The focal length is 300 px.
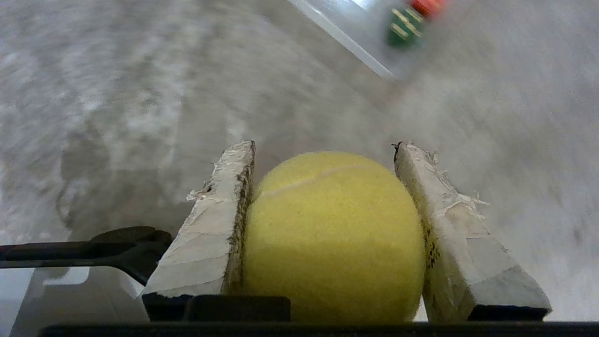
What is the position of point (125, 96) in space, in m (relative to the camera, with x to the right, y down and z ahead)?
(-0.319, -0.134, 0.546)

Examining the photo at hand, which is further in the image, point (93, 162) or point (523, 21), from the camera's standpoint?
point (93, 162)

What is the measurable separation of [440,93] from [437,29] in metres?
0.107

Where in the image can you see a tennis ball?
[332,234]

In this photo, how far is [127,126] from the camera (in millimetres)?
551

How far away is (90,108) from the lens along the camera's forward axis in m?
0.552

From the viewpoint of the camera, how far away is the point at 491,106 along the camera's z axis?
51.2 centimetres

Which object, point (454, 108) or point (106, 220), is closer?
point (454, 108)

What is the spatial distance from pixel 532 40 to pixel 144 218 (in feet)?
2.476

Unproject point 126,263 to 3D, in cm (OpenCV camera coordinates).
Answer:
(-18.8, 10.2, 32.4)

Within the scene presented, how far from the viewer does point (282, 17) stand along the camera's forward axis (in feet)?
1.698

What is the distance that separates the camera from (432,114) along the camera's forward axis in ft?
1.702

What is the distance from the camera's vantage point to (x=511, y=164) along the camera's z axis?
1.705ft

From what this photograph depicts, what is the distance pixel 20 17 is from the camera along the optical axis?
54.3cm

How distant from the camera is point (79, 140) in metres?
0.559

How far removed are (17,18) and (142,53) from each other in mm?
238

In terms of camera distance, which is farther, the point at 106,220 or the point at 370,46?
the point at 106,220

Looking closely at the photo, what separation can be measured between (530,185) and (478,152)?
11.0cm
